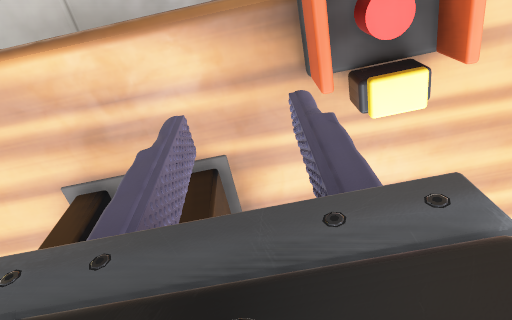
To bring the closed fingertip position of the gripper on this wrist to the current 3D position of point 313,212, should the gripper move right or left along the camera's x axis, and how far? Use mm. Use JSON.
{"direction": "right", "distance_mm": 21}

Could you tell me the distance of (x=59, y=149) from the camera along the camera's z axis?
33.3cm

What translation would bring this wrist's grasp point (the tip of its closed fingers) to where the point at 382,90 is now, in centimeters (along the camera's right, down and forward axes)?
(10.3, -3.2, 6.7)

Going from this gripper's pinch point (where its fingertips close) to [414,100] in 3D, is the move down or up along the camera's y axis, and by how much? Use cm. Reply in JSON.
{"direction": "up", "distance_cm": 2.6}

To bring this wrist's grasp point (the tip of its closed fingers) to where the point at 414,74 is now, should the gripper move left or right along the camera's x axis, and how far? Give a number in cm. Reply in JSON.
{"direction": "right", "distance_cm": 12.5}

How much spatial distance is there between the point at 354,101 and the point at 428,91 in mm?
55

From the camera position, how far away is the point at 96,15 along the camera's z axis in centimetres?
96.6

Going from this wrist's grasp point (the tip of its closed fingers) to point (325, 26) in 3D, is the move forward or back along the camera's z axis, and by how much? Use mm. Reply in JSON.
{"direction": "forward", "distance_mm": 44}

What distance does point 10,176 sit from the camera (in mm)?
346

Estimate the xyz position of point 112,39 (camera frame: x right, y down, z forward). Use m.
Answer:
(-0.122, -0.102, 0.286)

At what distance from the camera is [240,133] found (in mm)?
332

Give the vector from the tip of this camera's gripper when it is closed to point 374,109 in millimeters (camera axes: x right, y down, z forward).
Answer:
(99, -19, 75)

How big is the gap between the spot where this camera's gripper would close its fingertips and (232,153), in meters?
0.160

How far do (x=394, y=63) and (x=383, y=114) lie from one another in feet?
0.160

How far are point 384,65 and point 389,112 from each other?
0.044 metres

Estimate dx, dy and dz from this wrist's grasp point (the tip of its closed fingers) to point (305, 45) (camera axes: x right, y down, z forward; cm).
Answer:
(5.0, -7.6, 9.6)

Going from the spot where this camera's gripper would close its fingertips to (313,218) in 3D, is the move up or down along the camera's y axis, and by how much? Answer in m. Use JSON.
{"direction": "down", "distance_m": 0.032}

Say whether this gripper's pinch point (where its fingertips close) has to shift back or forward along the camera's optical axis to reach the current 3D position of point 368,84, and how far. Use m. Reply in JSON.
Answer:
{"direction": "forward", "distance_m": 0.069}

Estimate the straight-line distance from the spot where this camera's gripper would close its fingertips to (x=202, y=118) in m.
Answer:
0.146

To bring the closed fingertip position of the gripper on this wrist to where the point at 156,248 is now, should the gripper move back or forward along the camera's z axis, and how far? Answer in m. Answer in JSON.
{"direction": "back", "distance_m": 0.112}
